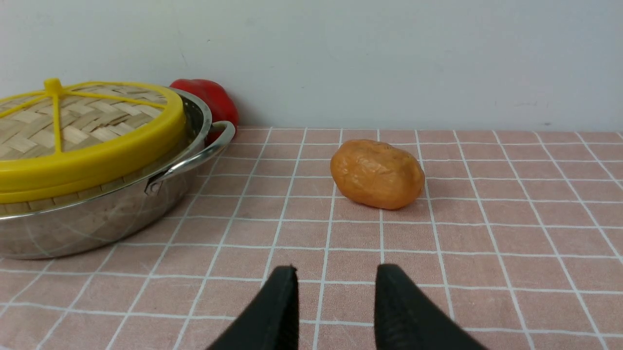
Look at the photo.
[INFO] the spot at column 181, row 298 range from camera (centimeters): 28.2
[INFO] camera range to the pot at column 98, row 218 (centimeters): 28.7
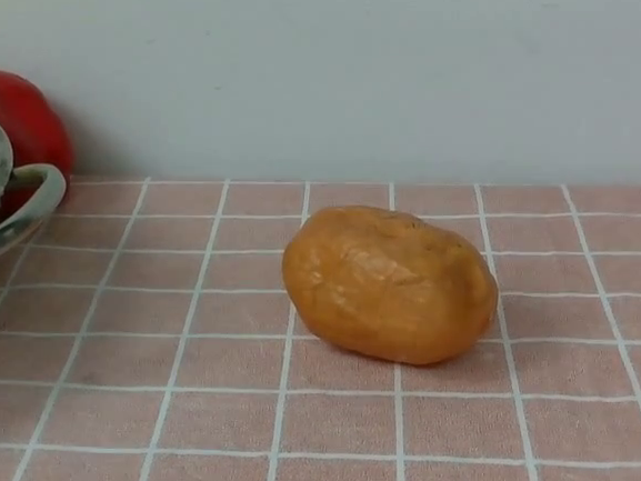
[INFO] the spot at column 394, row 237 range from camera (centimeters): 34.3
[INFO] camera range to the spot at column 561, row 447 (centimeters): 31.7
